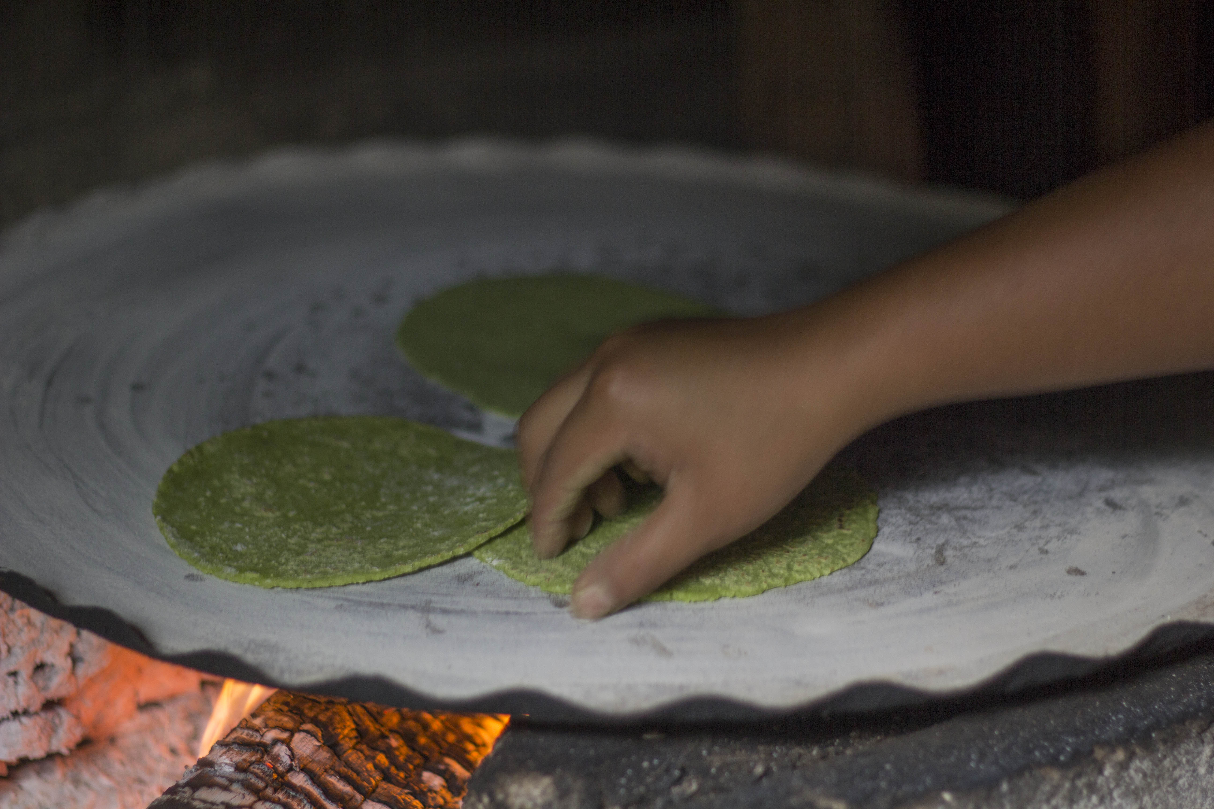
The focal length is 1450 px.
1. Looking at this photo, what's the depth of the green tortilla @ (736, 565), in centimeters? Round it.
48 cm.
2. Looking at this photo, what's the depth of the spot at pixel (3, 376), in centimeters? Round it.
59 cm.
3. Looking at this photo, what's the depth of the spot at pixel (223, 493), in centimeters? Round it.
52 cm.
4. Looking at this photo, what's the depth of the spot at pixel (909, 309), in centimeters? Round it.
43 cm.
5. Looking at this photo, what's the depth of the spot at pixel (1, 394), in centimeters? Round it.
58 cm.
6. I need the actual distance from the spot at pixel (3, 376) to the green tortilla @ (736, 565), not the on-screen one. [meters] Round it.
0.32 m.
